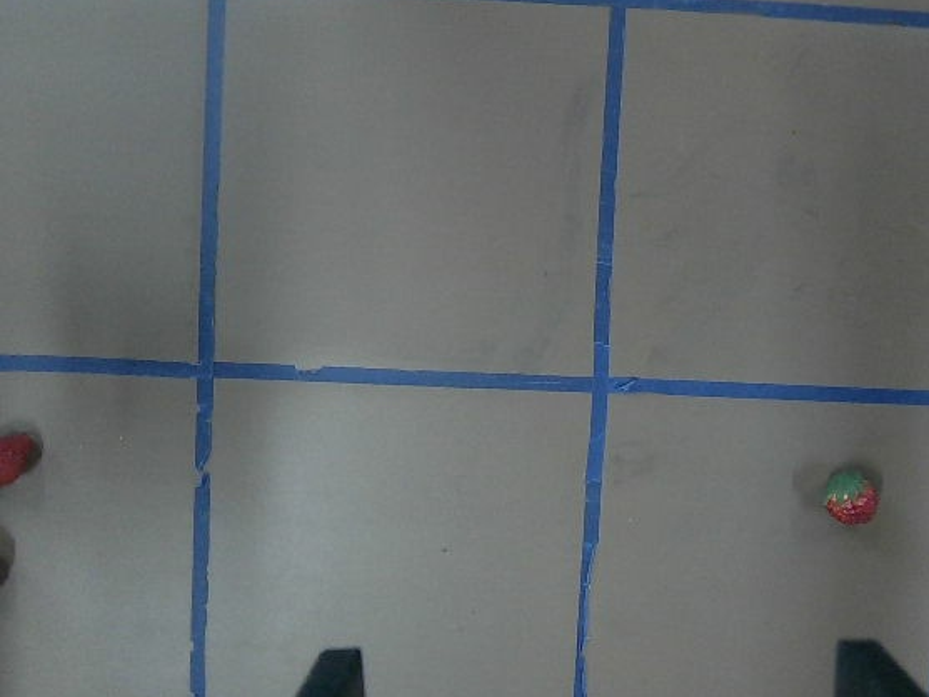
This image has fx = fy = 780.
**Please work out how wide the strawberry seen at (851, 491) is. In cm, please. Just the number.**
3.0

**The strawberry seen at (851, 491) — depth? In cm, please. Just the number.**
47.1

